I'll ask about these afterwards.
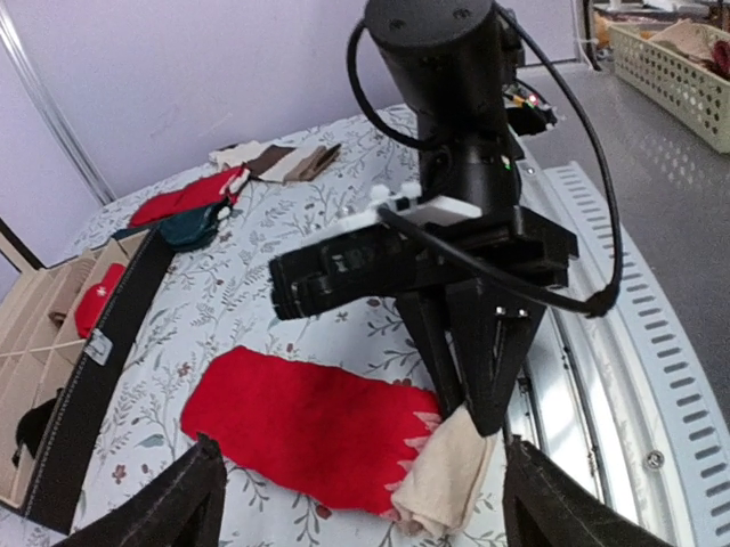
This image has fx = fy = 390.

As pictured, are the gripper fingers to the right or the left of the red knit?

Right

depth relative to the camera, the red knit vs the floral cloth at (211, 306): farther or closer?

Closer

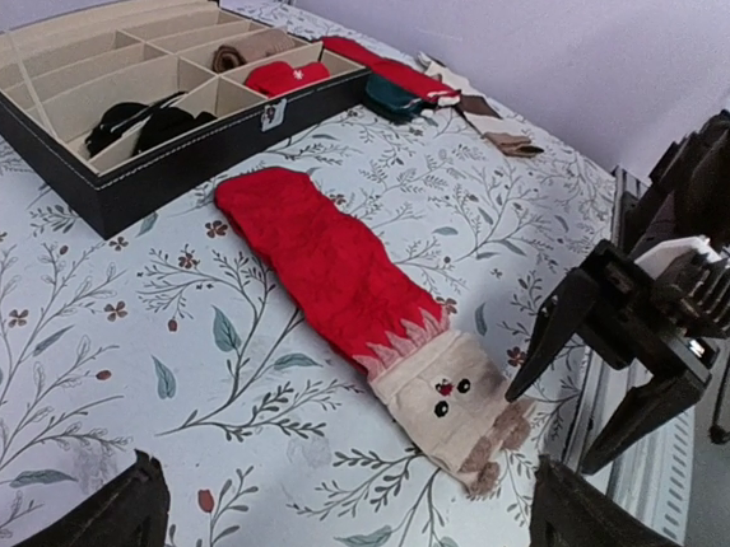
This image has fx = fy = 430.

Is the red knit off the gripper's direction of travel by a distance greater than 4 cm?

No

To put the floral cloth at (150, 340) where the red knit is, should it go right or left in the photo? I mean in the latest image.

Right

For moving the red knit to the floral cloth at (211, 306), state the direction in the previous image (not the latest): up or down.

Up

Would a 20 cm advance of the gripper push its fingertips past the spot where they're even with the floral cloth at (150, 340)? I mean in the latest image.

Yes

